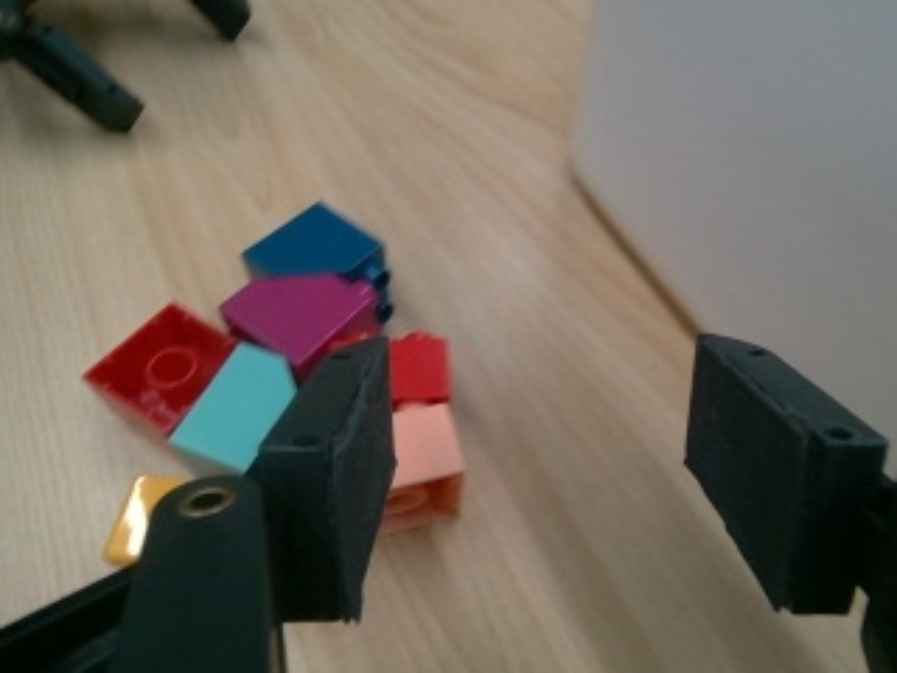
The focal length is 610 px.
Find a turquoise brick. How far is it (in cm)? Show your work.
Position in the image: (236, 408)
Edge pixels: (204, 459), (272, 353)
Span in the image = √((272 − 204)² + (459 − 353)²) = 126 px
True span ≈ 3.1 cm
Distance = focal length × true span ÷ span in the image = 610 × 3.1 ÷ 126 = 15.0 cm
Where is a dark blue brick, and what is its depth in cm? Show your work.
Position in the image: (318, 248)
Edge pixels: (269, 233), (388, 274)
Span in the image = √((388 − 269)² + (274 − 233)²) = 126 px
True span ≈ 3.8 cm
Distance = focal length × true span ÷ span in the image = 610 × 3.8 ÷ 126 = 18.4 cm
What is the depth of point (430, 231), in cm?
23.3
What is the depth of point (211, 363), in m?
0.171
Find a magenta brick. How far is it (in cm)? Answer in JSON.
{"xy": [295, 312], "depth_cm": 16.7}
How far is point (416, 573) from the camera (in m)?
0.159
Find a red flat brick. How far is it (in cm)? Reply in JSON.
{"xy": [158, 365], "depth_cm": 16.7}
